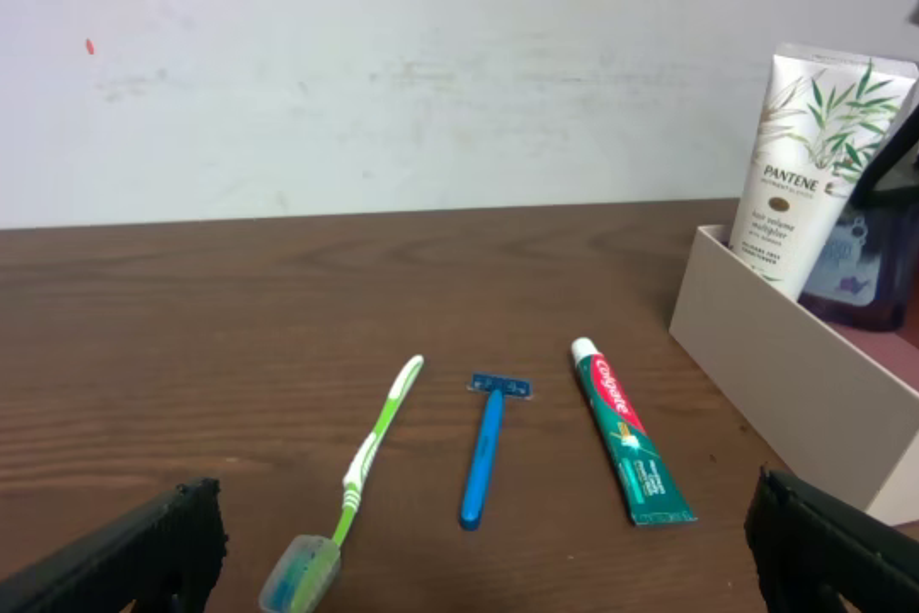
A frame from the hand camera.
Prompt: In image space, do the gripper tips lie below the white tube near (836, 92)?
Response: Yes.

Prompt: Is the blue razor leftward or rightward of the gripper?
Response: Right!

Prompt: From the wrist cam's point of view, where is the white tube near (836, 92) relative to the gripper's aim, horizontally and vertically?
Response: Move 193 mm to the right and 46 mm up to align with the white tube.

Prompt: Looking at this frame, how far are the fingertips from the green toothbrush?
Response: 188 mm away.

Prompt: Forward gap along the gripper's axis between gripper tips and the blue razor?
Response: Looks like 235 mm.

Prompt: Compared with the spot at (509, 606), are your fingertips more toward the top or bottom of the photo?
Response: The fingertips are closer to the top edge than the spot at (509, 606).

